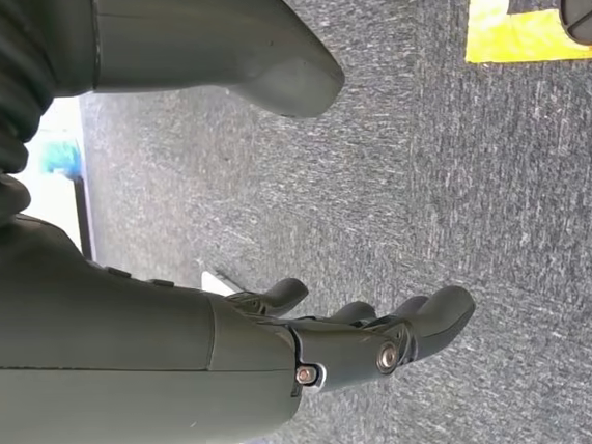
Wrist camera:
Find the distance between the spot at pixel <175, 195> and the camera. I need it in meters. 1.44
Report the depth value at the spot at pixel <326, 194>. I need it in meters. 0.91
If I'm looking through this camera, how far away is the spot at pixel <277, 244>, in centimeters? 106
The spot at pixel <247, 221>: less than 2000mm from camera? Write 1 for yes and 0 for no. 1
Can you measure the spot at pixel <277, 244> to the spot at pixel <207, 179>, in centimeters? 33
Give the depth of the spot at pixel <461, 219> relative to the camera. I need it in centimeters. 67
